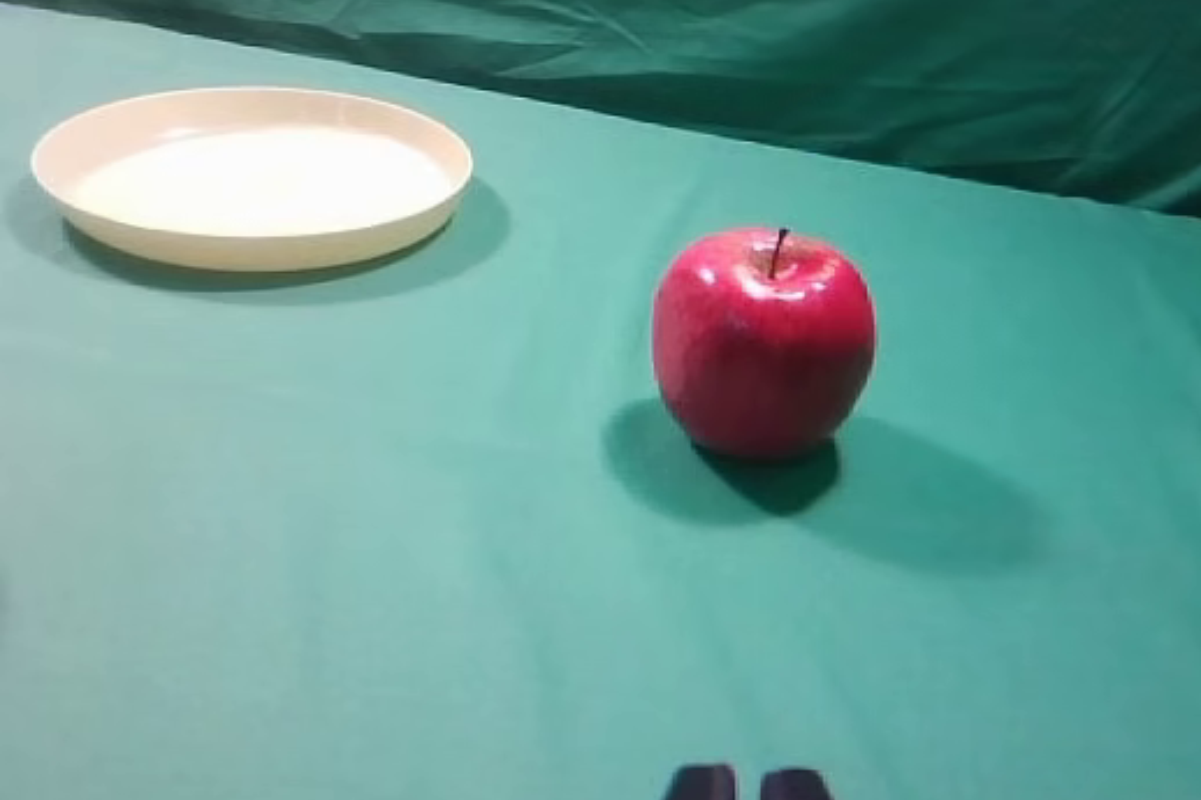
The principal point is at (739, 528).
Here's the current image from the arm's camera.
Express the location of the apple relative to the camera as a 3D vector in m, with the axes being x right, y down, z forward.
(0.009, -0.069, 0.371)
